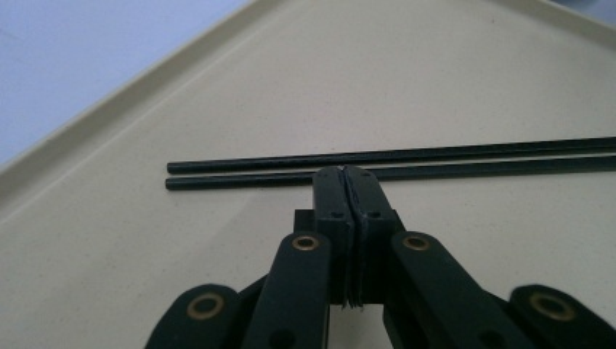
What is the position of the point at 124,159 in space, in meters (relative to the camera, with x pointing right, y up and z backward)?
(-0.077, 0.007, -0.132)

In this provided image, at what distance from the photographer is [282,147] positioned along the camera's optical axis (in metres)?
0.139

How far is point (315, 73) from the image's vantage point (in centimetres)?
16.1

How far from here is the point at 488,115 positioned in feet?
0.505

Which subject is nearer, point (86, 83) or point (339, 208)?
point (339, 208)

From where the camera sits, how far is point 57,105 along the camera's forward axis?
0.477 ft

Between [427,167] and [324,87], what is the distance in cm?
6.3

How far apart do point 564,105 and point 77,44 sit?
255 millimetres

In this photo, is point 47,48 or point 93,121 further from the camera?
point 47,48

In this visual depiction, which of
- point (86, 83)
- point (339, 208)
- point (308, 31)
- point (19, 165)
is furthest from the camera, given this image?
point (308, 31)

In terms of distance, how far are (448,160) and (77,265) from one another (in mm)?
152

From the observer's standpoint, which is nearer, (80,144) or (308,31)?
(80,144)

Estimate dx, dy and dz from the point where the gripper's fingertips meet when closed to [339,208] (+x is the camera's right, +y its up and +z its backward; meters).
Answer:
(-0.002, 0.000, 0.040)

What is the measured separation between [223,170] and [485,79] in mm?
143

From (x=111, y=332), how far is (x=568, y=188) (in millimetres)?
187

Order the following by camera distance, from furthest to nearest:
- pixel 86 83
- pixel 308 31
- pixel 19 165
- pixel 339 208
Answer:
pixel 308 31 → pixel 86 83 → pixel 19 165 → pixel 339 208

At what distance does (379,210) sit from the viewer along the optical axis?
0.235 ft

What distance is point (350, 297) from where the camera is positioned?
72 mm

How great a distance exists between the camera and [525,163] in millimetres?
139

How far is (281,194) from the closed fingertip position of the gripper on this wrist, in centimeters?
2.5

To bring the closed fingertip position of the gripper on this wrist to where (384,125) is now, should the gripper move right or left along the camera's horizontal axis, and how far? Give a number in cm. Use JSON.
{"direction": "right", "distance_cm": 2.6}

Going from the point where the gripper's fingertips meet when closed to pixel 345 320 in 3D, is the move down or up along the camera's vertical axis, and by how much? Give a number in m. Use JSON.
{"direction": "down", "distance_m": 0.041}

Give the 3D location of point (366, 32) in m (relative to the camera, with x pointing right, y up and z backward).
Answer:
(0.033, 0.081, -0.179)

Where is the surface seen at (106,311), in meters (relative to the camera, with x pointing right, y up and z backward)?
(-0.067, -0.045, -0.104)

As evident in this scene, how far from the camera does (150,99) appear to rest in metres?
0.145

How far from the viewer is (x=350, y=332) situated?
10.4 centimetres

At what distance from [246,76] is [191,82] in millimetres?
27
